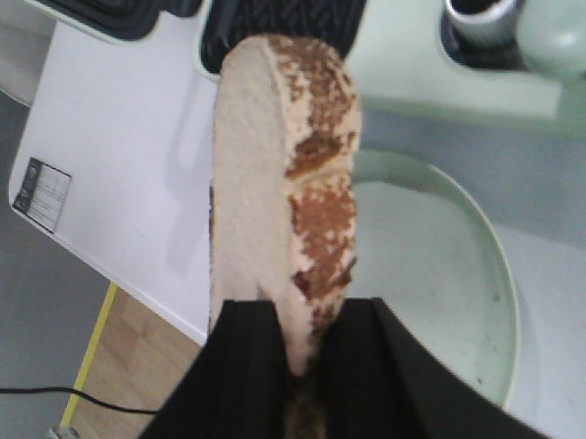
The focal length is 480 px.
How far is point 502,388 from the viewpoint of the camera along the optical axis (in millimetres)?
228

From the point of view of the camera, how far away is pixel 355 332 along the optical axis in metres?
0.10

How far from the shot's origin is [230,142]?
0.12 metres

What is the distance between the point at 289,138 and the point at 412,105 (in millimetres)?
166

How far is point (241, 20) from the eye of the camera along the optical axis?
334 millimetres

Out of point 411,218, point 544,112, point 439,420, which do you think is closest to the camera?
point 439,420

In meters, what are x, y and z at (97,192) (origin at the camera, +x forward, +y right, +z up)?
(0.521, -0.208, 0.029)

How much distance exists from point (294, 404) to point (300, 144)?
53 mm

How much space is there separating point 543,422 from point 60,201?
52.8 centimetres

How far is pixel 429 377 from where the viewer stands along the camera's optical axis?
0.08 m

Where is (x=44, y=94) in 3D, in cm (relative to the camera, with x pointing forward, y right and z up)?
(66.2, -33.7, 17.1)

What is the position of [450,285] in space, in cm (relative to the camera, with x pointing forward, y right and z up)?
(25.9, 8.4, -3.5)

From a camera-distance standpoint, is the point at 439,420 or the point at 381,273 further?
the point at 381,273

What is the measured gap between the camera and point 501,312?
9.44 inches

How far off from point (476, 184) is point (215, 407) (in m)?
0.23

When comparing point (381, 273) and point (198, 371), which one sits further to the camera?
point (381, 273)

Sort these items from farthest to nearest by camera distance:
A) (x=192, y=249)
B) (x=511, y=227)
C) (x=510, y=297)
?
(x=192, y=249) > (x=511, y=227) > (x=510, y=297)

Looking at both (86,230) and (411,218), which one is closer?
(411,218)

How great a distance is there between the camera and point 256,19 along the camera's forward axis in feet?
1.06

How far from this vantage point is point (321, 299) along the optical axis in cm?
9.5

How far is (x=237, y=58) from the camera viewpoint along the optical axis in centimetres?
11.1

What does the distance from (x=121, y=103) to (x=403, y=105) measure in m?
0.38
